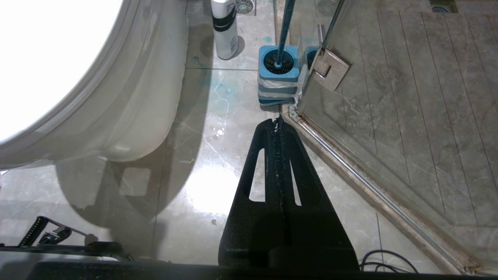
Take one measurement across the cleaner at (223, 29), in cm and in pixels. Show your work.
Actual size ≈ 6.7 cm
Edge pixels: (214, 30), (236, 29)
Size in pixels = sqrt((236 - 214)^2 + (30 - 29)^2) = 22 px
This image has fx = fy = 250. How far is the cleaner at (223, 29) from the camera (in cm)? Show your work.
Distance = focal length * actual size / size in pixels = 250 * 6.7 / 22 = 76.1 cm
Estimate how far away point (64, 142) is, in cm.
28.8
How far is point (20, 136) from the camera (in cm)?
24.1
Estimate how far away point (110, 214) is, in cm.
65.8
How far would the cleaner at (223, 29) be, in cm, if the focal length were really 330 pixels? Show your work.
Distance = focal length * actual size / size in pixels = 330 * 6.7 / 22 = 100.5 cm
